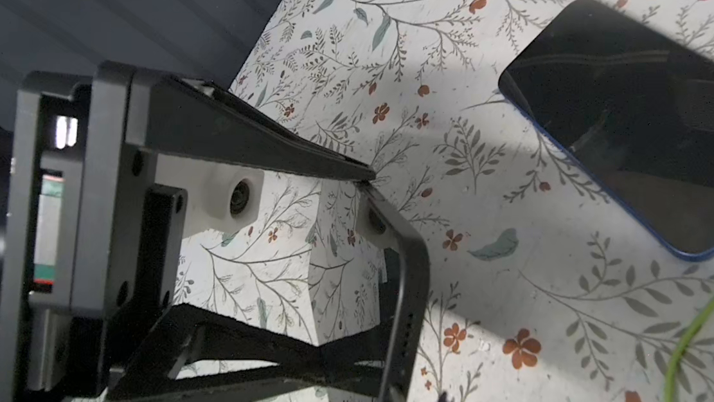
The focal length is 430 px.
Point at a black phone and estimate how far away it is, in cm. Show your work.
Position in the image: (682, 136)
Edges: (601, 185), (713, 62)
Apparent size = sqrt((713 - 601)^2 + (185 - 62)^2) = 166 px
Physical size ≈ 7.4 cm
Distance = focal length * physical size / apparent size = 430 * 7.4 / 166 = 19.2 cm
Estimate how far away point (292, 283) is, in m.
0.304
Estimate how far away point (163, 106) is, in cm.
11.5
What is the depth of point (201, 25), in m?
0.550
